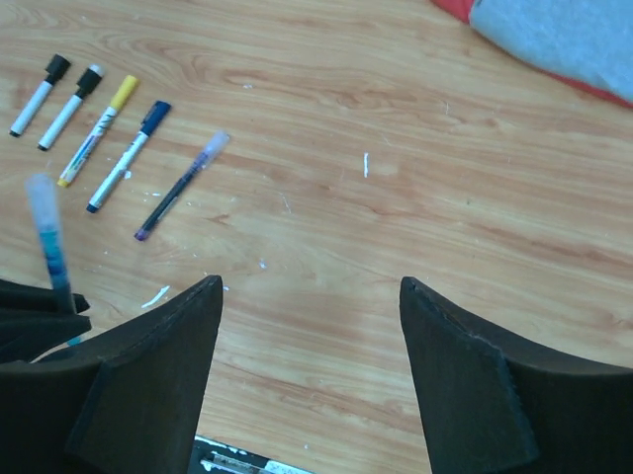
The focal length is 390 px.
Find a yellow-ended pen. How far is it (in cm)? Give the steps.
Position in the image: (131, 81)
Edges: (61, 186), (133, 77)
Apparent span = sqrt((133 - 61)**2 + (186 - 77)**2) = 131 px
Actual span ~ 14.1 cm
Depth = focal length * actual span / apparent span = 390 * 14.1 / 131 = 42.0 cm
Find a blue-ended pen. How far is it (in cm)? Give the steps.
Position in the image: (221, 138)
Edges: (139, 240), (225, 133)
Apparent span = sqrt((225 - 139)**2 + (240 - 133)**2) = 137 px
Actual span ~ 14.1 cm
Depth = focal length * actual span / apparent span = 390 * 14.1 / 137 = 40.1 cm
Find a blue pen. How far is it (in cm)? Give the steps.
Position in the image: (161, 108)
Edges: (91, 212), (165, 101)
Apparent span = sqrt((165 - 91)**2 + (212 - 101)**2) = 133 px
Actual span ~ 14.0 cm
Depth = focal length * actual span / apparent span = 390 * 14.0 / 133 = 41.1 cm
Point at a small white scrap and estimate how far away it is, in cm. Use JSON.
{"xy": [165, 288], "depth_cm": 38.3}
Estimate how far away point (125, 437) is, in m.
0.073
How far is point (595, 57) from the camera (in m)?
0.363
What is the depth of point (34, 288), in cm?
23.9
